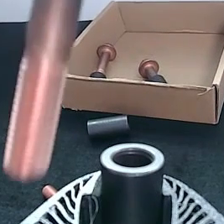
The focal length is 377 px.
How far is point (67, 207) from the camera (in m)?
0.111
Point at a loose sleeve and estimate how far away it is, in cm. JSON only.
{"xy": [107, 125], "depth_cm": 32.1}
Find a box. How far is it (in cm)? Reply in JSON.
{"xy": [213, 97], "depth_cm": 30.2}
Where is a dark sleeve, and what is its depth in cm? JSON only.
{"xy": [131, 207], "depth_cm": 11.4}
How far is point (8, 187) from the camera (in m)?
0.302
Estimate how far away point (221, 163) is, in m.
0.289
